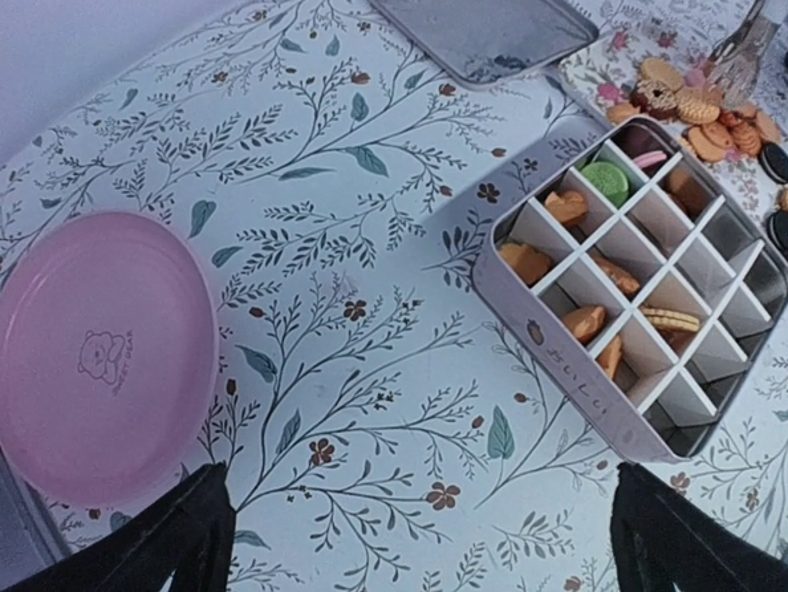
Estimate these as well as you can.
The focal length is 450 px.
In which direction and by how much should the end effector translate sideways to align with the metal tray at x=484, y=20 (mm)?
right by 62
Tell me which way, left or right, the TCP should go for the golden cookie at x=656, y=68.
right
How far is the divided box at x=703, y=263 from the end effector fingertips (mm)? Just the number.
268
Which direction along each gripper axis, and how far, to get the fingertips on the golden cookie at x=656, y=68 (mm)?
right by 234, up by 103, forward by 369
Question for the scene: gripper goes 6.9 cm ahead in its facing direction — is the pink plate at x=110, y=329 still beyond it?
yes
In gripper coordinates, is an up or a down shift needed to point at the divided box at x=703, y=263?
down
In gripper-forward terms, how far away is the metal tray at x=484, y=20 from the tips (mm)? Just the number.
404
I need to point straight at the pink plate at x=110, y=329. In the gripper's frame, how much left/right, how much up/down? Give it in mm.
left by 211, down by 62
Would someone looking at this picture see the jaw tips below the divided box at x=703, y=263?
yes
